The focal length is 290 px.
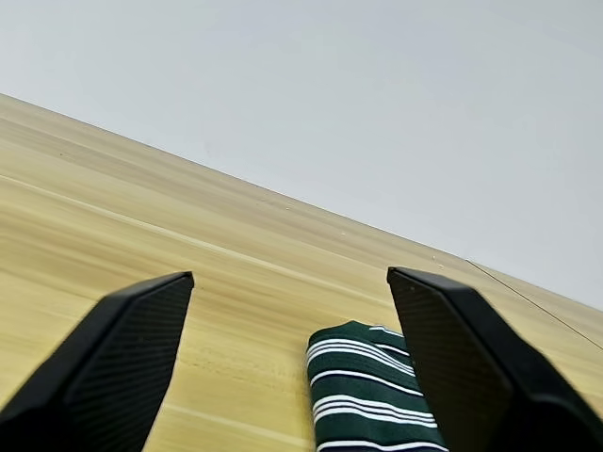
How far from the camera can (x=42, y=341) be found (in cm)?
14.9

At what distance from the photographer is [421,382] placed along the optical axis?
7.9cm

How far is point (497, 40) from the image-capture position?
1.508 feet

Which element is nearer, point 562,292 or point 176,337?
point 176,337

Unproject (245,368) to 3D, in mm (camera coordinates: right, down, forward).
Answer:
(-35, 77, 176)

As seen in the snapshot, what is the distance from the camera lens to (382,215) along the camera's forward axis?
1.964 ft

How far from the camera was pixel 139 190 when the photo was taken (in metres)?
0.358

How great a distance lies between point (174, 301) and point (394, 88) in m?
0.536

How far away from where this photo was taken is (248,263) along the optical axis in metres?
0.295

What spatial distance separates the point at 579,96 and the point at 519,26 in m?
0.167

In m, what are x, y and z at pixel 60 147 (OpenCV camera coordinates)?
(-0.332, -0.132, 0.392)

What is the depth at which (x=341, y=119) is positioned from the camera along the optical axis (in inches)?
20.43

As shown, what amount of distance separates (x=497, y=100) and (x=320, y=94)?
304 millimetres

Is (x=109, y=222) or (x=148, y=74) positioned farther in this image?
(x=148, y=74)

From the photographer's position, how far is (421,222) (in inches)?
23.81

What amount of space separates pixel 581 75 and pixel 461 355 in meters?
0.681

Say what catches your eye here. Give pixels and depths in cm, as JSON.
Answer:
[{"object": "striped T-shirt", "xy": [366, 395], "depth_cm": 16.9}]

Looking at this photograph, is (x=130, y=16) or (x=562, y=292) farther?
(x=562, y=292)
